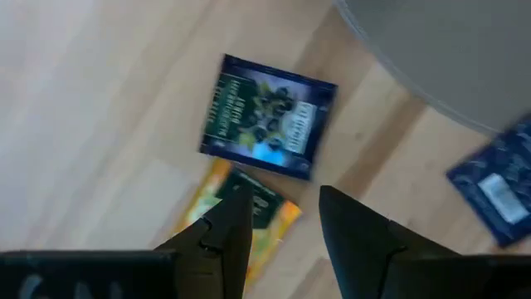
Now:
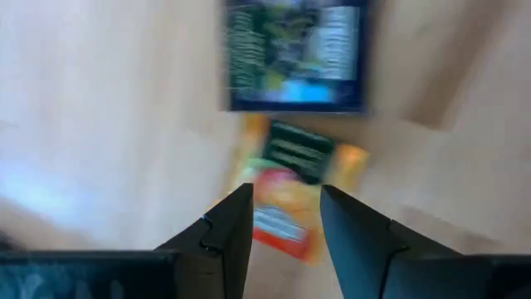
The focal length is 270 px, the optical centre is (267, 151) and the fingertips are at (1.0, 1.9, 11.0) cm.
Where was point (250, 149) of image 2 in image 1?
[212, 189]
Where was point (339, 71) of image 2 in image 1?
[298, 147]
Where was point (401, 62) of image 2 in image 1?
[339, 153]
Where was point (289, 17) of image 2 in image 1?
[268, 97]
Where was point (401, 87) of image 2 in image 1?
[335, 169]
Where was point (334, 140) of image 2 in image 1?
[279, 196]
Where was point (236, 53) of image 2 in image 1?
[223, 110]
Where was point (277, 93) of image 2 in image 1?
[246, 149]
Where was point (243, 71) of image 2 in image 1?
[225, 125]
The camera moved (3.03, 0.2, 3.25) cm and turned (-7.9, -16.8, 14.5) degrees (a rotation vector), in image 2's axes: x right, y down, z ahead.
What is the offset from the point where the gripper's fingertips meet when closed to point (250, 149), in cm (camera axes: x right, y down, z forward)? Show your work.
Match in image 1: (212, 189)
Lens distortion: small
With the camera's turn undone = (212, 189) rotated by (7.9, 16.8, -14.5) degrees = (298, 154)
Shift in x = 298 − 250 = 48 px
Pixels from centre = 298 − 267 = 31 px
Depth = (focal length × move right − pixels from centre × move ahead) / shift = (270 × 3.03 − 31 × 3.25) / 48 = (818.1 − 100.75) / 48 = 717.35 / 48 = 14.9 cm
Right of the camera = (x − centre x) × depth / focal length = (250 − 267) × 14.9 / 270 = -0.9 cm
Down from the camera = (y − centre y) × depth / focal length = (149 − 151) × 14.9 / 270 = -0.1 cm
Offset = (right, down, depth) − fingertips = (-0.9, -0.1, 14.9) − (1.0, 1.9, 11.0) = (-1.9, -2.0, 3.9) cm
Between the fingers? no
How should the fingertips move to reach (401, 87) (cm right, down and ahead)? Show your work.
Match in image 1: (335, 169)
Lens distortion: small
With the camera's turn undone = (335, 169) rotated by (7.9, 16.8, -14.5) degrees = (426, 101)
Shift in x = 426 − 401 = 25 px
Pixels from centre = 426 − 267 = 159 px
Depth = (focal length × move right − pixels from centre × move ahead) / shift = (270 × 3.03 − 159 × 3.25) / 25 = (818.1 − 516.75) / 25 = 301.35 / 25 = 12.1 cm
Right of the camera = (x − centre x) × depth / focal length = (401 − 267) × 12.1 / 270 = 6.0 cm
Down from the camera = (y − centre y) × depth / focal length = (87 − 151) × 12.1 / 270 = -2.9 cm
Offset = (right, down, depth) − fingertips = (6.0, -2.9, 12.1) − (1.0, 1.9, 11.0) = (5.0, -4.8, 1.1) cm
Between the fingers? no
